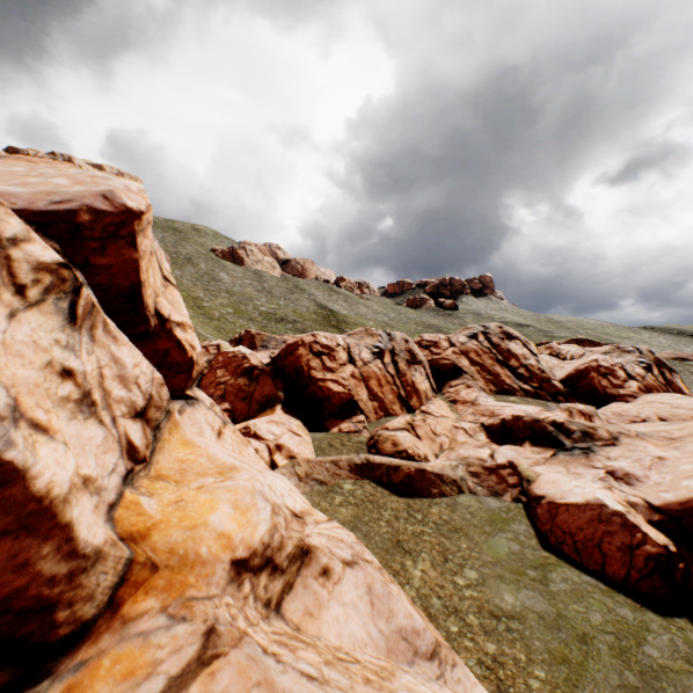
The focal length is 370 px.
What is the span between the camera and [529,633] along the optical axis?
13.0 metres

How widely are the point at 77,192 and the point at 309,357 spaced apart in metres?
20.5

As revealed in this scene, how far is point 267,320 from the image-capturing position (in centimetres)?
5656

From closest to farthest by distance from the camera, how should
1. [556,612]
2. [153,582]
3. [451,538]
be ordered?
[153,582]
[556,612]
[451,538]

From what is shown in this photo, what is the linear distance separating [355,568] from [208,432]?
9443mm

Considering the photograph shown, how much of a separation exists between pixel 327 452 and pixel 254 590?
1616cm

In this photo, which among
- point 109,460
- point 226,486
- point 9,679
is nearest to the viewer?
point 9,679

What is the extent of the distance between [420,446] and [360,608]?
15.8 metres

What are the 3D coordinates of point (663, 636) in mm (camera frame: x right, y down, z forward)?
(11243, 10313, 13182)

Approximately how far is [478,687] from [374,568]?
3.46 meters

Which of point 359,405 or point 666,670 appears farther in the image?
point 359,405

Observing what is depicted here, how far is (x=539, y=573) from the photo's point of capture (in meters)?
15.7

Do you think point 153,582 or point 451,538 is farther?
point 451,538

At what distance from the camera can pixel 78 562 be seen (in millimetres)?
6516

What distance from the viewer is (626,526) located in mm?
16313

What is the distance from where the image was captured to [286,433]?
24.2 m

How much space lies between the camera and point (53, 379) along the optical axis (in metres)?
7.78

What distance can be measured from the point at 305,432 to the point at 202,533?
57.5 feet

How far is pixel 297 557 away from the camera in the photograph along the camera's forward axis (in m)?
9.22

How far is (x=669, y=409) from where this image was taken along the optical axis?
32617 mm

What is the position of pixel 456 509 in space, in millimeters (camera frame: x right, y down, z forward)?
(5761, 8589, 19525)

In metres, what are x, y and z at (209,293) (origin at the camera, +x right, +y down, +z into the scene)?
(-22.68, -8.64, 61.15)
